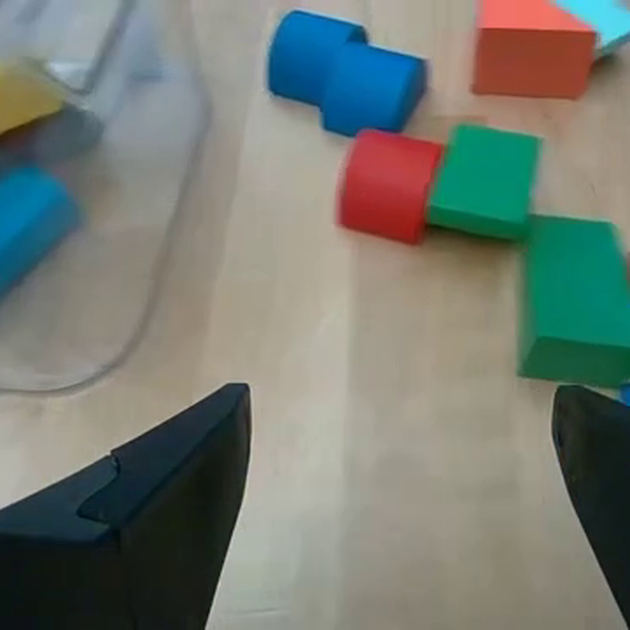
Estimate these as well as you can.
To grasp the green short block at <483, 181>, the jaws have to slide right.
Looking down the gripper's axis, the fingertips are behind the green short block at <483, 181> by 0.086 metres.
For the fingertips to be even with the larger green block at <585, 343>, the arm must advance 0.039 metres.
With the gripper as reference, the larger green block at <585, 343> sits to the right.
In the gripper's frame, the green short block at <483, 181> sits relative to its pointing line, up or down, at 0.036 metres up.
